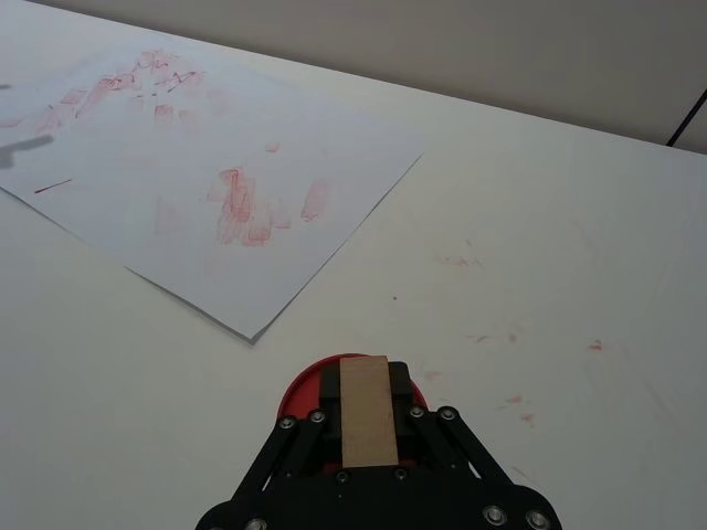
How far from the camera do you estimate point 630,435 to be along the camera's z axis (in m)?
0.19

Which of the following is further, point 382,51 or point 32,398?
point 382,51

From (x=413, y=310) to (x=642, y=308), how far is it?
13.1 centimetres

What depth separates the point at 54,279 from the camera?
22.6 centimetres

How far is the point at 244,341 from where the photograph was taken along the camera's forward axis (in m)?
0.21

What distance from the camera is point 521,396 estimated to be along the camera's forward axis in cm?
20.3

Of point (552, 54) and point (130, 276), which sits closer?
point (130, 276)

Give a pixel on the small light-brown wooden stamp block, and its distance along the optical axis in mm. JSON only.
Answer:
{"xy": [367, 414], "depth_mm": 144}

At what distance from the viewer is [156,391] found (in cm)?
19.2

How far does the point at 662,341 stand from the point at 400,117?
237mm

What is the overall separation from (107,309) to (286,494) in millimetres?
159

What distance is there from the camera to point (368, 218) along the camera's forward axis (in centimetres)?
27.7

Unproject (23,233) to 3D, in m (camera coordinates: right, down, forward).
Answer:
(-0.186, -0.018, 0.244)

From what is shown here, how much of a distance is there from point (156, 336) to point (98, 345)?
0.085ft

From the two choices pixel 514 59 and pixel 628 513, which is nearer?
pixel 628 513

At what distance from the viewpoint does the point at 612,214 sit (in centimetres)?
29.6

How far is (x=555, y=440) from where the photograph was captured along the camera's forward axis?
0.627ft

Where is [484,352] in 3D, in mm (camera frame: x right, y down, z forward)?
(66, 44, 218)
